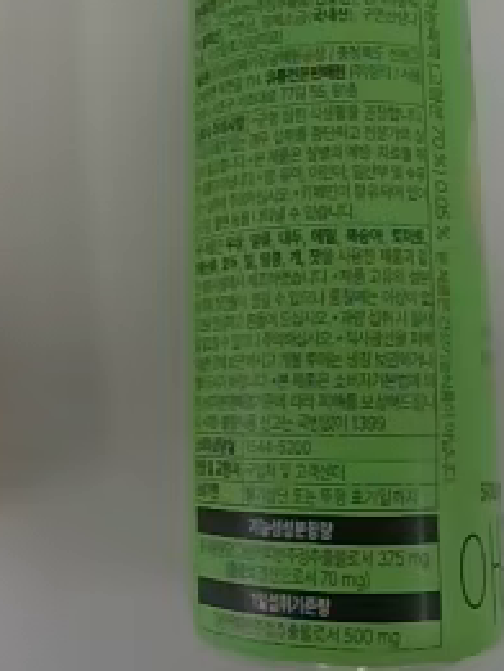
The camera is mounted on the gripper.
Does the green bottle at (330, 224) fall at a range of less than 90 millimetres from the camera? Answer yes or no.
No
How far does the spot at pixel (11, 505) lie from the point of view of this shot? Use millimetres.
252 millimetres
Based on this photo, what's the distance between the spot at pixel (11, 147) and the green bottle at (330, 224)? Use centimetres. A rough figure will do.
11 centimetres
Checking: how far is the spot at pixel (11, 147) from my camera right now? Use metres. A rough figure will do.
0.26 metres
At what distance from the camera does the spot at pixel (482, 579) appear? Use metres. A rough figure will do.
0.19 metres
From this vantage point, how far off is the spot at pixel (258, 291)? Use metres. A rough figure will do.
0.19 metres
